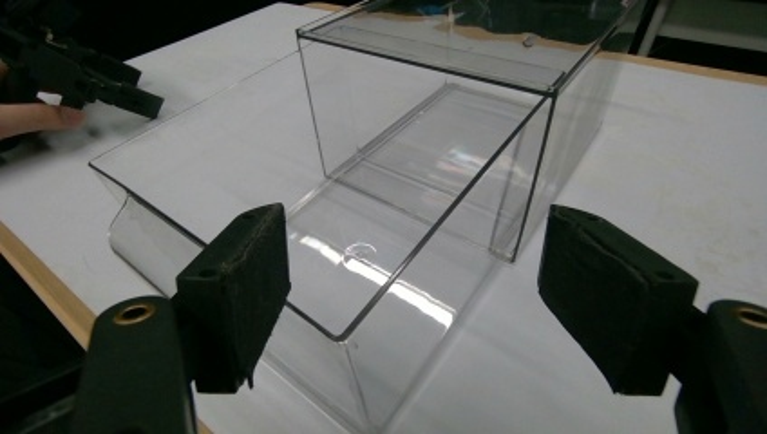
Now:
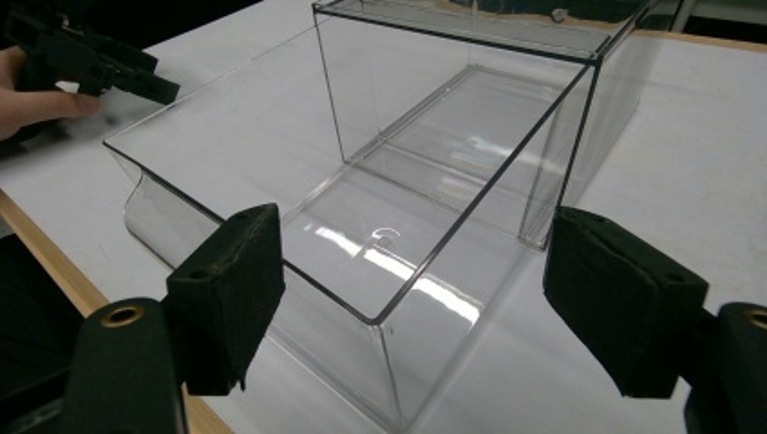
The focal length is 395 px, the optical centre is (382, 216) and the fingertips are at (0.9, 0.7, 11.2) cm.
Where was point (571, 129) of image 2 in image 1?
[533, 152]
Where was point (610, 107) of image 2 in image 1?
[574, 127]
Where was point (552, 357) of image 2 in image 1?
[520, 362]
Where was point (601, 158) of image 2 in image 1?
[567, 174]
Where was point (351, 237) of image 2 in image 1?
[333, 247]
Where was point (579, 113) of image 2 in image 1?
[540, 137]
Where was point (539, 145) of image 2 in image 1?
[504, 167]
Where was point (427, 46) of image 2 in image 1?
[404, 69]
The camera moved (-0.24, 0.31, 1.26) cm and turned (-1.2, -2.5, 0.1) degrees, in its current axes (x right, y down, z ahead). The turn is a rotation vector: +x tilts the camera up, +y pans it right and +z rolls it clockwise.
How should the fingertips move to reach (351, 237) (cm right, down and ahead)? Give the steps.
Same point in image 1: (333, 247)
Lens distortion: small
Corrected for the turn = (333, 247) rotated by (1.2, 2.5, -0.1) degrees = (351, 239)
Shift in y = 239 − 237 = 2 px, too small to triangulate
Estimated depth ≈ 24.5 cm
Right of the camera = (x − centre x) × depth / focal length = (351 − 382) × 24.5 / 395 = -1.9 cm
Down from the camera = (y − centre y) × depth / focal length = (237 − 216) × 24.5 / 395 = 1.3 cm
Offset = (right, down, depth) − fingertips = (-1.9, 1.3, 24.5) − (0.9, 0.7, 11.2) = (-2.8, 0.6, 13.3) cm
Between the fingers? no
